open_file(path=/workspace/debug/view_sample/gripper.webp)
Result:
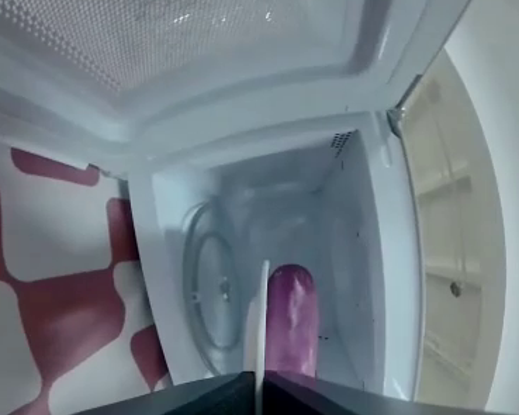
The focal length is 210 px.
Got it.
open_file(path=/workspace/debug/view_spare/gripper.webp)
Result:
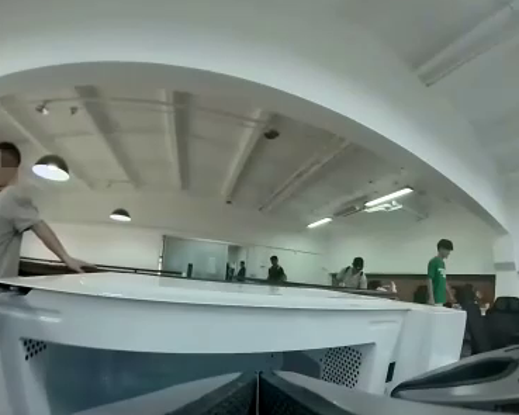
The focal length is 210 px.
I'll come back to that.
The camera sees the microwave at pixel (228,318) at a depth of 116 mm.
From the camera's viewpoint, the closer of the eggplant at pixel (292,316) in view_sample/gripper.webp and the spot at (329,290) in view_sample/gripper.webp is the eggplant at pixel (292,316) in view_sample/gripper.webp.
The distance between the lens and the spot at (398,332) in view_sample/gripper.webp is 134 mm.
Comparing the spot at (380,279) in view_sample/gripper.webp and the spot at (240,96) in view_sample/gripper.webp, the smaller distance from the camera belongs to the spot at (240,96) in view_sample/gripper.webp.
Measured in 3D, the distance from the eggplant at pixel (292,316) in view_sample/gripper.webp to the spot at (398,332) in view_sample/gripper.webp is 96 mm.
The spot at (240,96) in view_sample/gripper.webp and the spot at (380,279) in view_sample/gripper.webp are 163 mm apart.
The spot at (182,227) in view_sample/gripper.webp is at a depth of 207 mm.
